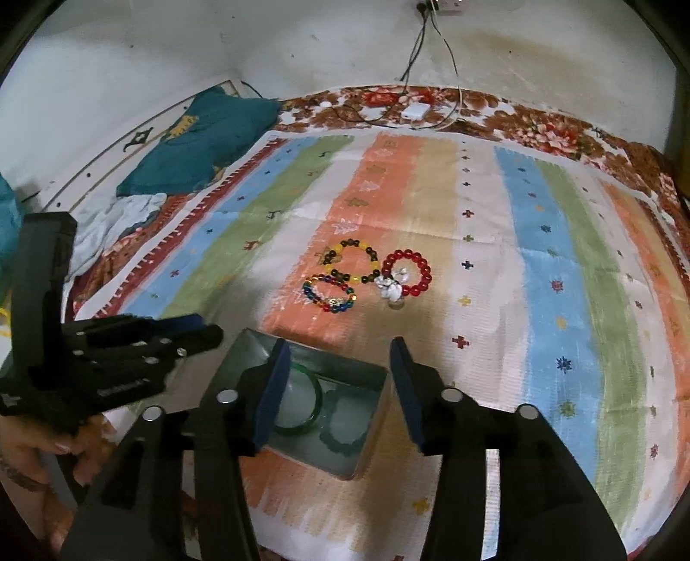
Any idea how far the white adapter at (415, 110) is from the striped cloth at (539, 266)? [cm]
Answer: Roughly 70.7 centimeters.
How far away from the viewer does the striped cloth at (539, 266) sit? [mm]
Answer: Roughly 305 millimeters.
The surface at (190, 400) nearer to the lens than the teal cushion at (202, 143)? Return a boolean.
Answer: True
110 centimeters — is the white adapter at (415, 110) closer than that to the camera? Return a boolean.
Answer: True
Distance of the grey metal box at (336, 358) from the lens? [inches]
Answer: Roughly 8.3 inches.
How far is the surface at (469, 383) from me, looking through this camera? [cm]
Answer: Roughly 22.9 centimeters.
